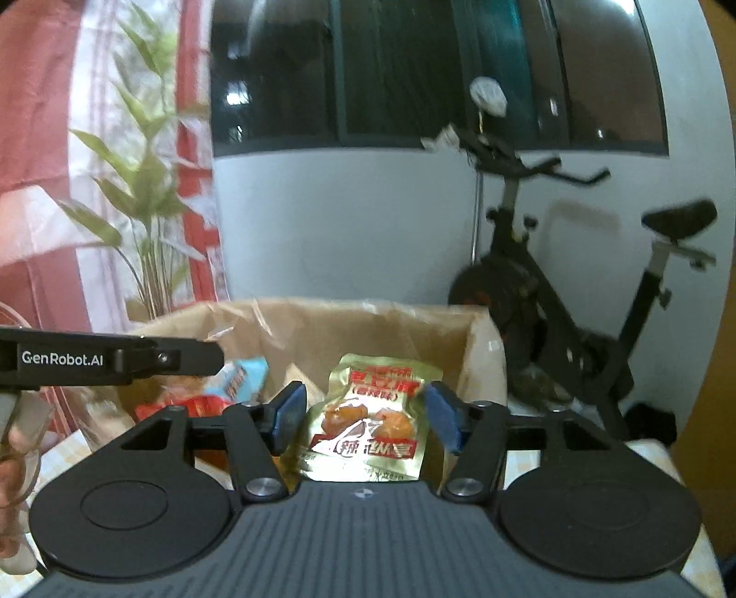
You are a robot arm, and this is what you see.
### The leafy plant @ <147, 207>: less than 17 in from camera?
no

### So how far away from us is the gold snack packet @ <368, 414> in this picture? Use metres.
0.123 m

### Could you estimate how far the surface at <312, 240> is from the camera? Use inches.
47.6 in

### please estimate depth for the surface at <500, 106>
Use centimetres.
131.1 cm

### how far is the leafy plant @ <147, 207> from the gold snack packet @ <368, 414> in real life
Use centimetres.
69.3 cm

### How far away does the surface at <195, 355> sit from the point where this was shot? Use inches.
8.5 in

